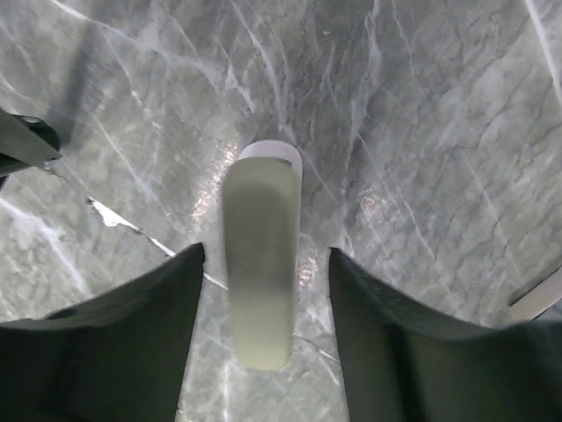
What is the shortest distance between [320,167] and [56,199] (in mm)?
141

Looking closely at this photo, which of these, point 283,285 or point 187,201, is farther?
point 187,201

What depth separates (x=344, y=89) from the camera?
5.90 inches

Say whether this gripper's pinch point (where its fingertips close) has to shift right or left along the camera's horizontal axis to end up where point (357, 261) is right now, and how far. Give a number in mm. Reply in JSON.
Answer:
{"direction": "right", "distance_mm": 47}

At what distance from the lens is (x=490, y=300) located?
18.1 cm

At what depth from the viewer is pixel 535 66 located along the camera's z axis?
140 mm

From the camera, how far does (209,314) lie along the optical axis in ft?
0.66

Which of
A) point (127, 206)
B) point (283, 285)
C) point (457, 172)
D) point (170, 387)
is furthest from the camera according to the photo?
point (127, 206)

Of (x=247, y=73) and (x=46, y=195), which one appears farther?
(x=46, y=195)

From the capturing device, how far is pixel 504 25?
13.6 cm

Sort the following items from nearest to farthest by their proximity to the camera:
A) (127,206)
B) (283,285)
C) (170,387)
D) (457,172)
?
(170,387) < (283,285) < (457,172) < (127,206)

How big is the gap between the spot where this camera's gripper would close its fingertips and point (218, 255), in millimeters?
46

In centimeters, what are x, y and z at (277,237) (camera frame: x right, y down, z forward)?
(-0.1, 0.9, 12.6)

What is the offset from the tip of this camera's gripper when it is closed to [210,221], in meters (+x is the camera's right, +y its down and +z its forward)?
(-0.030, -0.014, 0.030)

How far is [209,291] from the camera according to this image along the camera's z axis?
195 mm

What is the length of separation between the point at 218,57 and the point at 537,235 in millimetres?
173

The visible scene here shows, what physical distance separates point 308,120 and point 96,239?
13.2 cm

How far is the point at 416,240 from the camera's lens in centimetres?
17.3

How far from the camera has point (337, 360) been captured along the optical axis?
205mm

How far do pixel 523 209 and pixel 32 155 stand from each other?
0.716ft

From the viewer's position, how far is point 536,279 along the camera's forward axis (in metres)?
0.17

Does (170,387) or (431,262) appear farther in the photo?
(431,262)

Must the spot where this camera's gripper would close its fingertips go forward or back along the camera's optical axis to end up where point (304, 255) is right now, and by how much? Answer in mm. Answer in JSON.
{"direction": "forward", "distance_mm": 32}

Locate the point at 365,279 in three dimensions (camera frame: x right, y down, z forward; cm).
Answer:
(2.6, 2.0, 10.5)

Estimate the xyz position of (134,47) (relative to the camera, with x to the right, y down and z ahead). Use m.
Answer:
(-0.064, -0.074, 0.151)

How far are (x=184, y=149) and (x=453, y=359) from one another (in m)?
0.15
